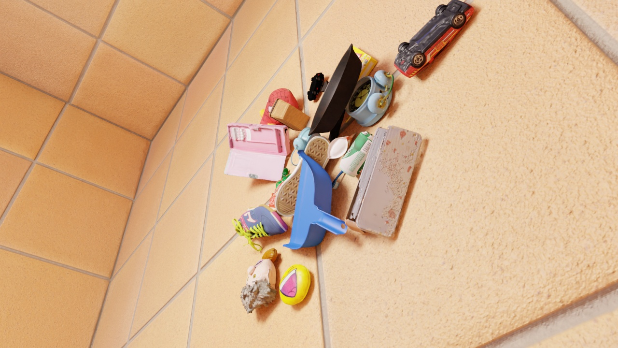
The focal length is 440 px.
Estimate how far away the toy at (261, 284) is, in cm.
111.9
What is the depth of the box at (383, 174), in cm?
88.9
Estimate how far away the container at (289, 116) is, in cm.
134.6
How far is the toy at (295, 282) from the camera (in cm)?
100.4
